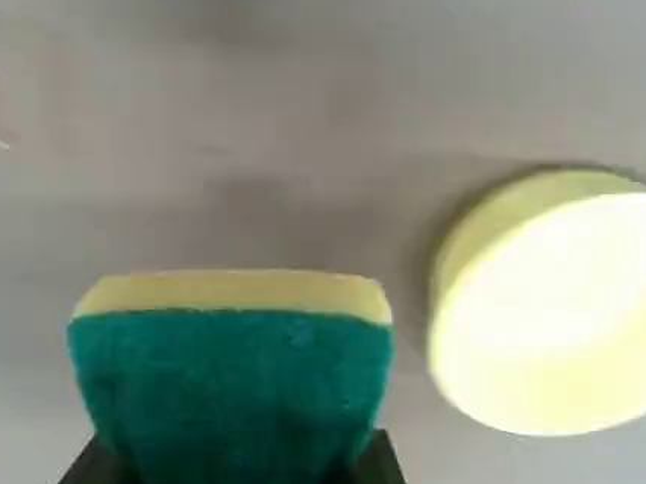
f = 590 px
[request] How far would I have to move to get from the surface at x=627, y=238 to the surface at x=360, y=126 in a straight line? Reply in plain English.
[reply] The vector from the surface at x=627, y=238 to the surface at x=360, y=126 has a length of 124 mm.
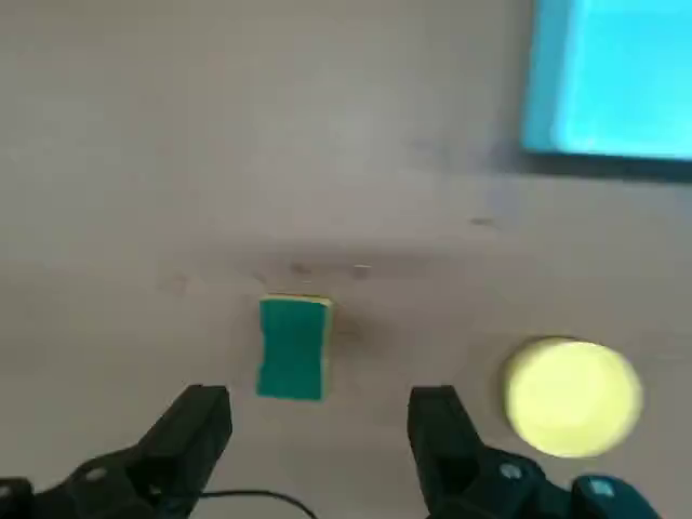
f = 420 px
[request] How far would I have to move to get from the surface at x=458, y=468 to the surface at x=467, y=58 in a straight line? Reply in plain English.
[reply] The vector from the surface at x=458, y=468 to the surface at x=467, y=58 has a length of 387 mm.
